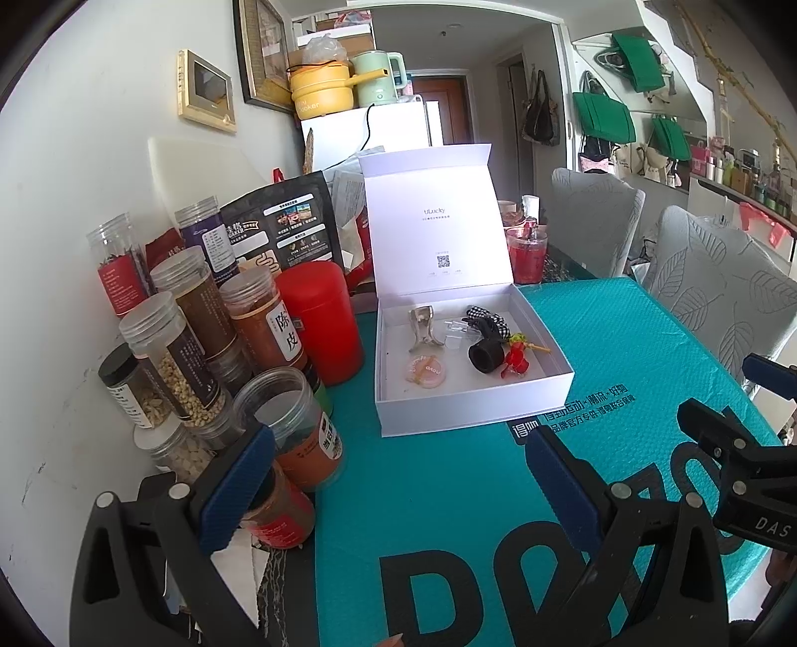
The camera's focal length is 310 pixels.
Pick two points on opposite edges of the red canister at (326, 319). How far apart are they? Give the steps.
True span ≈ 16.6 cm
Opposite edges: (303, 262), (350, 377)
Apparent span = √((350 - 303)² + (377 - 262)²) = 124 px
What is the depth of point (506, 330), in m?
0.411
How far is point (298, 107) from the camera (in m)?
0.830
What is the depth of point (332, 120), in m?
0.870
